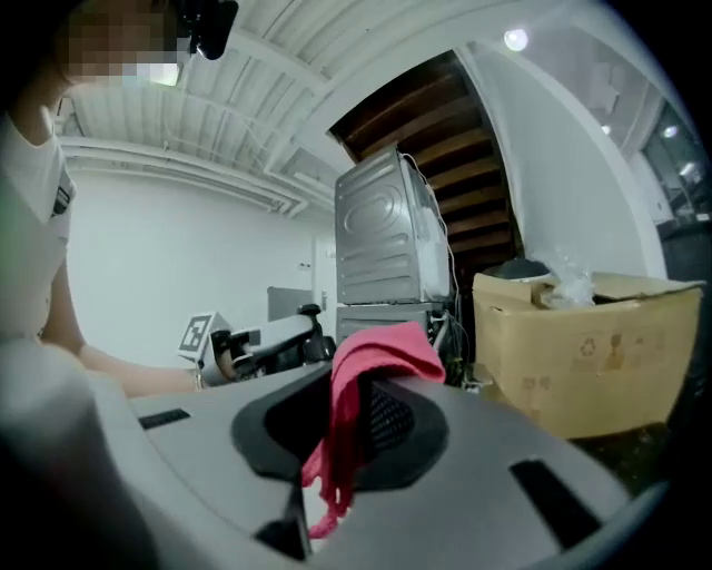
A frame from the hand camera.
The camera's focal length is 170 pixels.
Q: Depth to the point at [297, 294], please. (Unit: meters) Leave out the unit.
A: 2.178
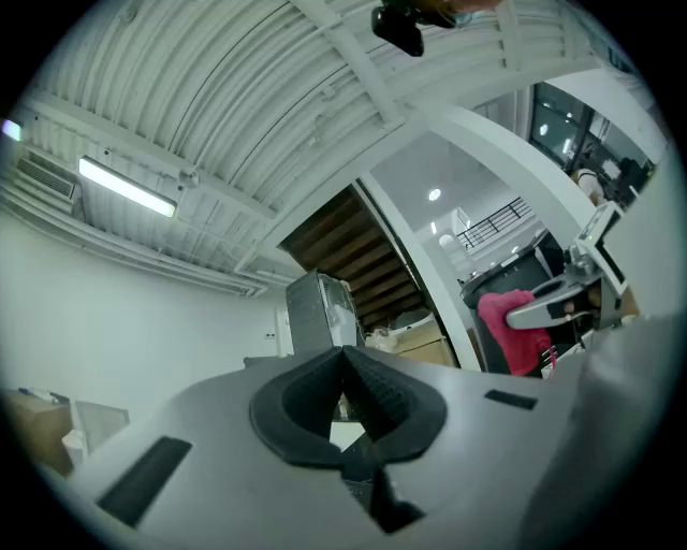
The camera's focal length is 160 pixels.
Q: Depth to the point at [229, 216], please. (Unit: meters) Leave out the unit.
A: 1.716
